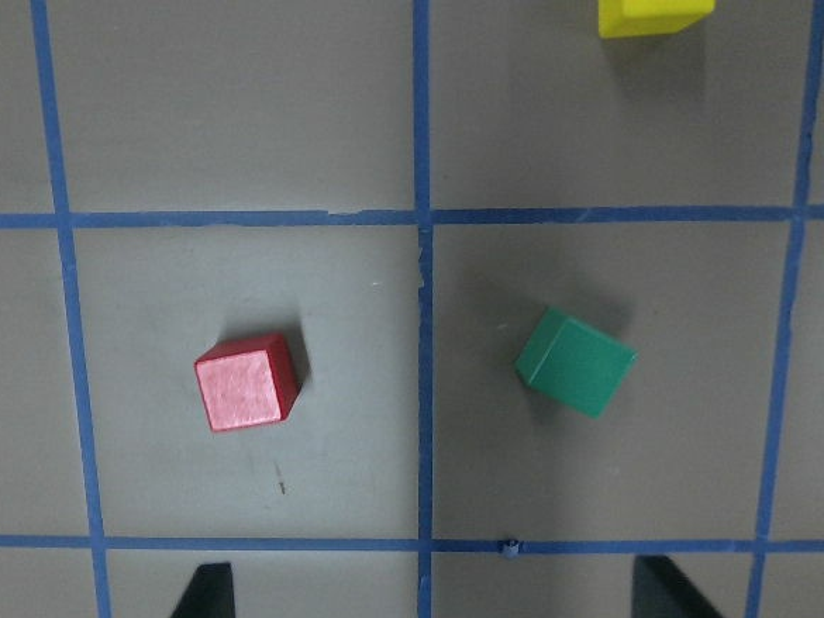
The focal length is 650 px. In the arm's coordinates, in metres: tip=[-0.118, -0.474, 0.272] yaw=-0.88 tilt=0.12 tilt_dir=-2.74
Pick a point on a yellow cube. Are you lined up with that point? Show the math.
Yellow cube: pixel (657, 24)
Going straight down, the gripper lands at: (409, 332)
Gap right in the image ≈ 0.145 m
Gap up in the image ≈ 0.188 m
Image right, in the arm's axes = (cos(yaw), sin(yaw)) = (cos(-0.88), sin(-0.88)) = (0.637, -0.771)
Image up, in the arm's axes = (-sin(yaw), cos(yaw)) = (0.771, 0.637)
Move = gap right × image right + gap up × image up = 0.145 × (0.637, -0.771) + 0.188 × (0.771, 0.637) = (0.237, 0.008) m
New position = tip + move = (-0.118, -0.474) + (0.237, 0.008) = (0.119, -0.466) m
Length of the move = √(0.237² + 0.008²) = 0.237 m
Lined up (within 0.02 m)? 0.237 ≥ 0.02, so no
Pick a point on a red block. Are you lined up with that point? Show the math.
Red block: pixel (247, 376)
Going straight down, the gripper lands at: (409, 332)
Gap right in the image ≈ -0.100 m
Gap up in the image ≈ -0.016 m
Image right, in the arm's axes = (cos(yaw), sin(yaw)) = (cos(-0.88), sin(-0.88)) = (0.637, -0.771)
Image up, in the arm's axes = (-sin(yaw), cos(yaw)) = (0.771, 0.637)
Move = gap right × image right + gap up × image up = -0.100 × (0.637, -0.771) + (-0.016) × (0.771, 0.637) = (-0.076, 0.067) m
New position = tip + move = (-0.118, -0.474) + (-0.076, 0.067) = (-0.194, -0.407) m
Length of the move = √((-0.076)² + 0.067²) = 0.101 m
Lined up (within 0.02 m)? 0.101 ≥ 0.02, so no
